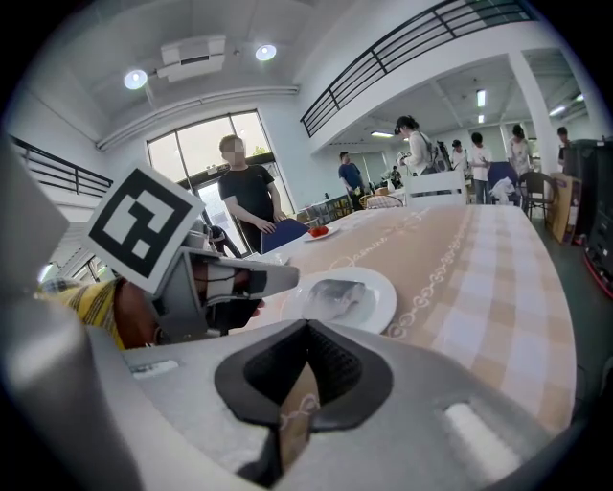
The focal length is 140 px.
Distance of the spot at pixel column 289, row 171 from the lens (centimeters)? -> Looks like 370.8cm.
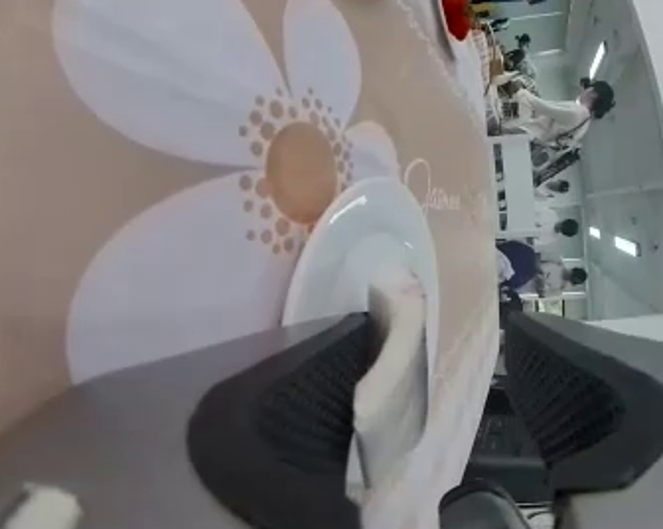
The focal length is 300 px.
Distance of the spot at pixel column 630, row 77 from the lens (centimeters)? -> Looks like 182.3cm.
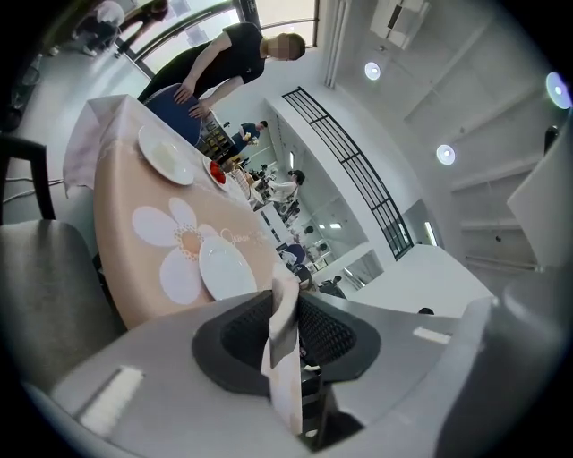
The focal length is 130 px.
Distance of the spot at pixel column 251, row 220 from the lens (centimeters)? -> Looks like 59.2cm.
